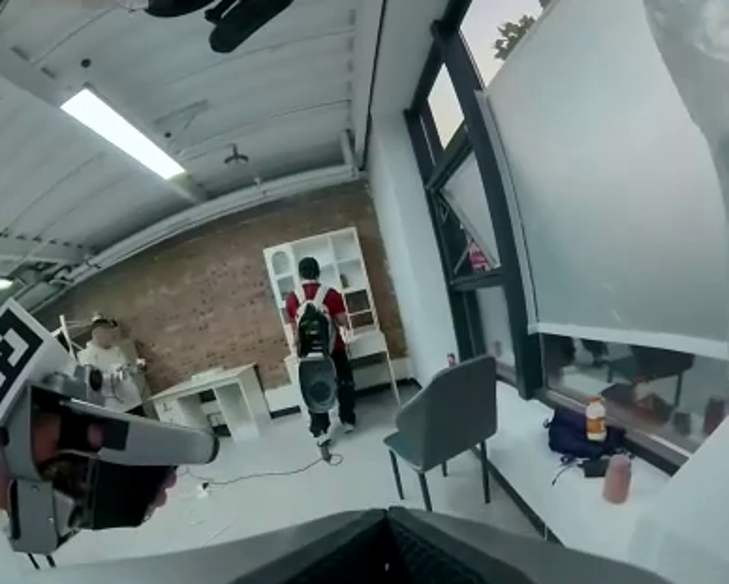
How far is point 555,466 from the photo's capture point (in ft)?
2.418

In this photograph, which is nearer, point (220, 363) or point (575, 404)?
point (575, 404)

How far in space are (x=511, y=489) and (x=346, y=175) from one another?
319.8cm

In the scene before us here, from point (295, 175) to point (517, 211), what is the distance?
2424 mm

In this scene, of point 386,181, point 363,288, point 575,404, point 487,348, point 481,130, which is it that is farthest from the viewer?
point 363,288

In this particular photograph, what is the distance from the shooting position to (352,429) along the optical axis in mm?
2393

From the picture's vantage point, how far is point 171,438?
152 millimetres

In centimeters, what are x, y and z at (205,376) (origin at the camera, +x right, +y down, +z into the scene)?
(-184.1, 88.4, 293.7)

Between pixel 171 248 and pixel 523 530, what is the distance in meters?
4.214

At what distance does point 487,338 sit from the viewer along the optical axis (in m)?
2.194

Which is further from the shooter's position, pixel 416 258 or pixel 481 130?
pixel 416 258

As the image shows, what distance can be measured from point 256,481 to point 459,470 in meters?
1.518

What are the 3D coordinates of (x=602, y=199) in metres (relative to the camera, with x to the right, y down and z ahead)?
(0.795, -0.366, 0.811)

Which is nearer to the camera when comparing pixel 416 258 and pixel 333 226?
pixel 416 258

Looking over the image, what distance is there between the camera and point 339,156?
3.371 m

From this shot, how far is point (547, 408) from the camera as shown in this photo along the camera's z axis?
114.8cm

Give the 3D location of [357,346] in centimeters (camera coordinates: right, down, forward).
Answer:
(-7.2, 55.4, 287.9)

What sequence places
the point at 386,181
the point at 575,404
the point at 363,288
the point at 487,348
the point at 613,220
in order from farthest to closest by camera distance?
1. the point at 363,288
2. the point at 386,181
3. the point at 487,348
4. the point at 575,404
5. the point at 613,220

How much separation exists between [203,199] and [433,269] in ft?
8.647

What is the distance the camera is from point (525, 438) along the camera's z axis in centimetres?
96.6

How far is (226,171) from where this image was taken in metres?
2.963

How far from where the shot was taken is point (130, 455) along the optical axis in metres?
0.133

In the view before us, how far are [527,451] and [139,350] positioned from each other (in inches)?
167.91
